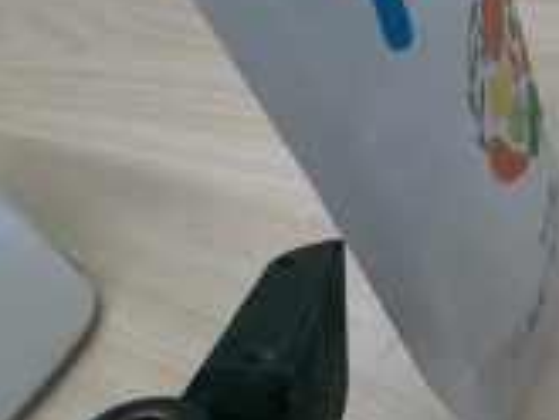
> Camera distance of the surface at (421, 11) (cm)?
9 centimeters.
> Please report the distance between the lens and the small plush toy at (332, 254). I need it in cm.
Can't see any small plush toy.
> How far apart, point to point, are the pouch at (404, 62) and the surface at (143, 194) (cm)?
17 centimeters.
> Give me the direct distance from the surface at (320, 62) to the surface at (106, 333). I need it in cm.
16 centimeters.
